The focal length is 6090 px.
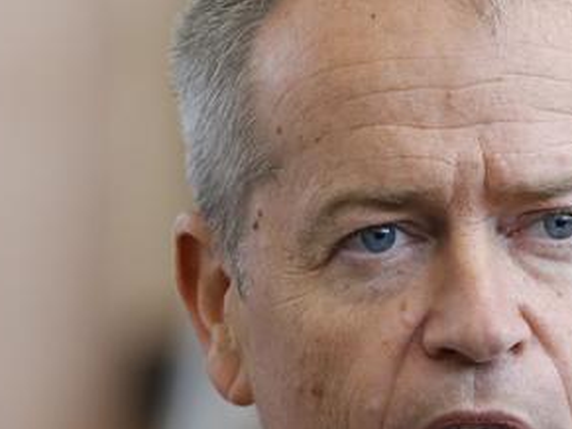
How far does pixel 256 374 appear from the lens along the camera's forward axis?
23.0ft

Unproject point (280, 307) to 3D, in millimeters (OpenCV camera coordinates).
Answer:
(-7, 105, 6843)

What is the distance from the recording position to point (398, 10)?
6703 millimetres

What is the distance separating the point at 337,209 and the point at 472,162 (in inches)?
7.3

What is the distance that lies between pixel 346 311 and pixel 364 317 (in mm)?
51

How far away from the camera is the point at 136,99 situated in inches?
617

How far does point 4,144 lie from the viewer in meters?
15.3

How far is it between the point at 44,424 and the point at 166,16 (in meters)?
1.09

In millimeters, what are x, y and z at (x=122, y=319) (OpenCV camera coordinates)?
(-422, 272, 15751)

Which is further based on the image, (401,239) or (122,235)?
(122,235)

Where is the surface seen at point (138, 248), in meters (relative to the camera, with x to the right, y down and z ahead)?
(-0.38, 0.09, 15.80)

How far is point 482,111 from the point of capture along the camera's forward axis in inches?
259

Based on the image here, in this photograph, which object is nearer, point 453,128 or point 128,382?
point 453,128

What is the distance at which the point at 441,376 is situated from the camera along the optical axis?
21.1ft

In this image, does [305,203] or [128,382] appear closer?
[305,203]

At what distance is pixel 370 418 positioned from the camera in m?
6.57

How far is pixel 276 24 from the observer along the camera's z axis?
22.8ft

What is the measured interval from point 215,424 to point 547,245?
9128 mm

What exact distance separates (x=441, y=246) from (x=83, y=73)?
8.88m

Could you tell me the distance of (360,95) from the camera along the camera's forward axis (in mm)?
6643

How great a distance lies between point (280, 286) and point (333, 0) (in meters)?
0.33
